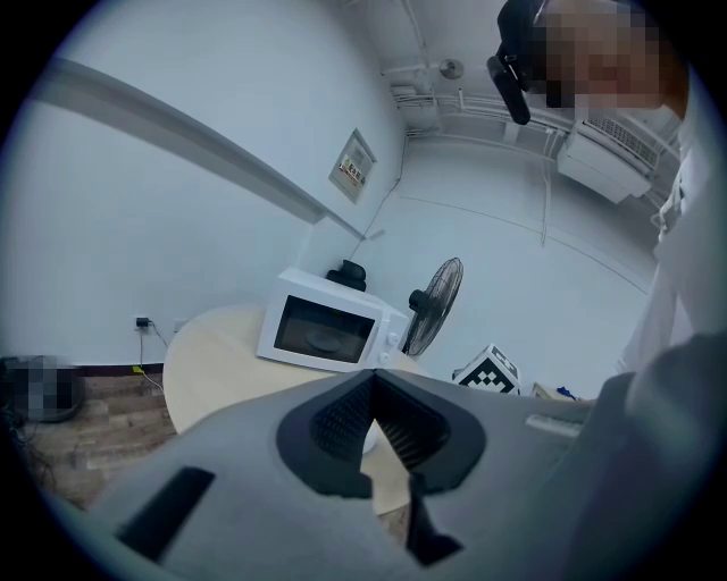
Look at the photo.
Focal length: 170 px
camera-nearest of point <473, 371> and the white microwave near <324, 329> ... Point <473, 371>
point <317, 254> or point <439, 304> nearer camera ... Point <439, 304>
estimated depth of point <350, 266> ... 1.73 meters
